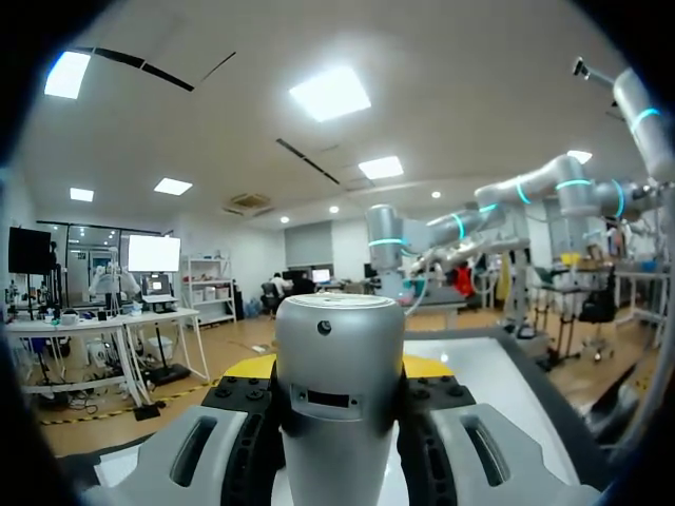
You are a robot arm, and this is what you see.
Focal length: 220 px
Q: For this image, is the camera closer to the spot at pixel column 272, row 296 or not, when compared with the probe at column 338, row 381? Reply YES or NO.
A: NO
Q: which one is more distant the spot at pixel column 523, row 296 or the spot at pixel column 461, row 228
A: the spot at pixel column 523, row 296
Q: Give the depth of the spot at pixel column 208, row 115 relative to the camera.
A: 1.6m
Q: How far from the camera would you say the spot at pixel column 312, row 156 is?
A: 2.8m
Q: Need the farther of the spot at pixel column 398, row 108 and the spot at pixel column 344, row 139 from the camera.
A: the spot at pixel column 344, row 139
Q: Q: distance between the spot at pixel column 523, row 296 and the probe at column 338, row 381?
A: 2.5m
